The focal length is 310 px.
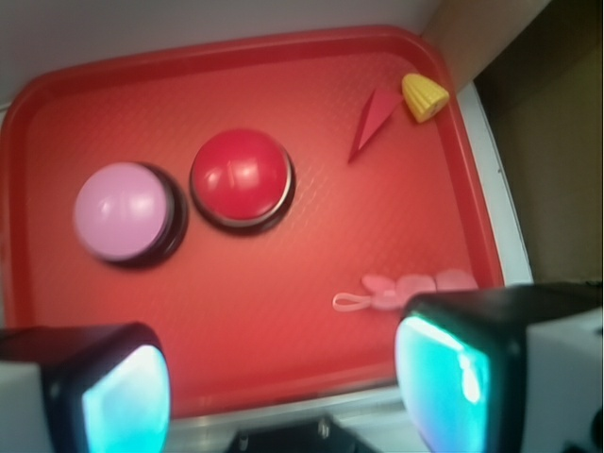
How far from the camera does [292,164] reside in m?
0.269

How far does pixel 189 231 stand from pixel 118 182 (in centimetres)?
6.7

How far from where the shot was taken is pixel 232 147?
239 mm

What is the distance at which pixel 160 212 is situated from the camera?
0.787 ft

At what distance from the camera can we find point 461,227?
0.903 feet

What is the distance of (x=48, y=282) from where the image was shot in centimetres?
25.7

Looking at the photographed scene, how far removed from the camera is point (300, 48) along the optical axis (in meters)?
0.283

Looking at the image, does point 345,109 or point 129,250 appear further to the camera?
point 345,109

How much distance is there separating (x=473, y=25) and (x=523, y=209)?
0.172 meters

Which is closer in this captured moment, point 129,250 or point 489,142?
point 129,250

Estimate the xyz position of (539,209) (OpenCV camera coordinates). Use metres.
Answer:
(0.234, -0.020, 0.273)

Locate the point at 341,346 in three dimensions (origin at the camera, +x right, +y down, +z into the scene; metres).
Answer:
(0.045, 0.096, 0.255)

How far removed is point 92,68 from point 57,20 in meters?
0.052

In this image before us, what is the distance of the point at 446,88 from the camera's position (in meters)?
0.275

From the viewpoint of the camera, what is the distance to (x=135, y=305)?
25.5 cm

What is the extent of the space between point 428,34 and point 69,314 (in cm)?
41.6

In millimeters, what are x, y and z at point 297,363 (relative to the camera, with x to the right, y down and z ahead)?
(9, 108, 252)

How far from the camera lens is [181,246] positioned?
26.3cm

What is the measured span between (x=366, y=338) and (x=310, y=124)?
0.632 ft

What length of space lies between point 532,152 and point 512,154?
1.9 cm
